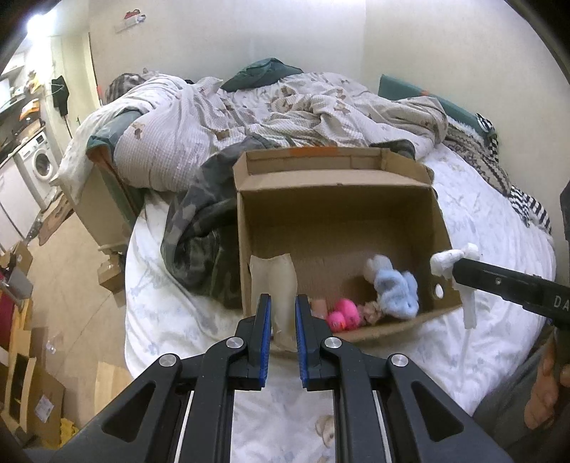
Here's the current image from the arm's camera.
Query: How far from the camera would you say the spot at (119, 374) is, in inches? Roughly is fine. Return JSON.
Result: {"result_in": 18}
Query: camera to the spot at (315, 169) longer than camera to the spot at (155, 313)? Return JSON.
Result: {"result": true}
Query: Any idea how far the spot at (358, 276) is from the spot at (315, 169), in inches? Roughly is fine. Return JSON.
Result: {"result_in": 9}
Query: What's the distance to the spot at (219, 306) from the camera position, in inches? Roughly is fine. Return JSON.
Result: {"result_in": 12}
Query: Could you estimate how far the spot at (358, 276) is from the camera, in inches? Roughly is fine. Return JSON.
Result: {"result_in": 13}
